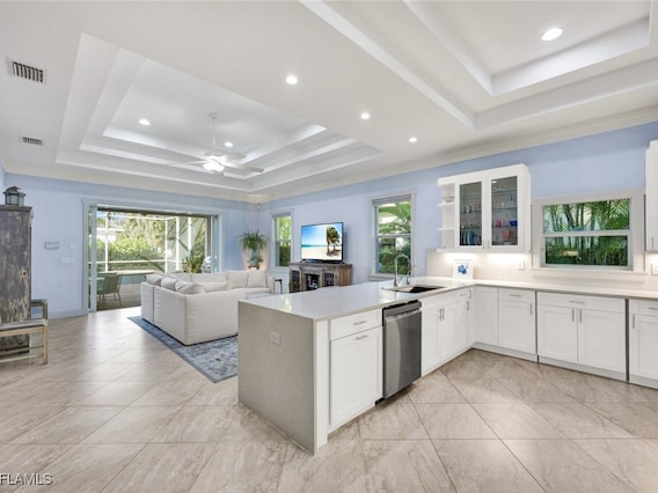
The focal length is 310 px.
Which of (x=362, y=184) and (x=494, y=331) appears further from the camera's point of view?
(x=362, y=184)

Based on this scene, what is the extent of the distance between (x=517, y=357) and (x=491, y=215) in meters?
1.76

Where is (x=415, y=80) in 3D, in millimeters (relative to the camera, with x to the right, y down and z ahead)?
(797, -1526, 2849)

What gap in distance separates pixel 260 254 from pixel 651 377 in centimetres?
777

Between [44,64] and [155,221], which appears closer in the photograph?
[44,64]

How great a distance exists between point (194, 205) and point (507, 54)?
7.11 m

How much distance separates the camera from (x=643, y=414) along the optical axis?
2389 mm

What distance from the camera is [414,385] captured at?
9.88 ft

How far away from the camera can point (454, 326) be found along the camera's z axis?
355 centimetres

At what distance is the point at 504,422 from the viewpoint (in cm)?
234

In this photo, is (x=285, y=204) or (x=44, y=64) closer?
(x=44, y=64)

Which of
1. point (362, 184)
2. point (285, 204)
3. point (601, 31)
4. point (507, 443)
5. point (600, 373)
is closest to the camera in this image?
point (507, 443)

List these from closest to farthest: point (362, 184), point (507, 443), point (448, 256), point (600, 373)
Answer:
point (507, 443)
point (600, 373)
point (448, 256)
point (362, 184)

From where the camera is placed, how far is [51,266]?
6.13 meters

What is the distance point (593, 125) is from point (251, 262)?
749 cm

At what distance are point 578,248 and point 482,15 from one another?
9.42 ft

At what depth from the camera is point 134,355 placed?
395 centimetres

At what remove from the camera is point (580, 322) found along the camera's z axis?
10.3ft

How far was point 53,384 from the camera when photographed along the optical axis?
316 centimetres

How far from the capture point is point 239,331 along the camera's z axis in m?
2.70

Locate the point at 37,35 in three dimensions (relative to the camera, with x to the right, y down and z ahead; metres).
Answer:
(-2.05, -1.49, 2.31)

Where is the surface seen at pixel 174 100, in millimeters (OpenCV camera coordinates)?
(-1964, -1872, 4107)

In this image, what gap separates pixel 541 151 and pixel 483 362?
2769 mm
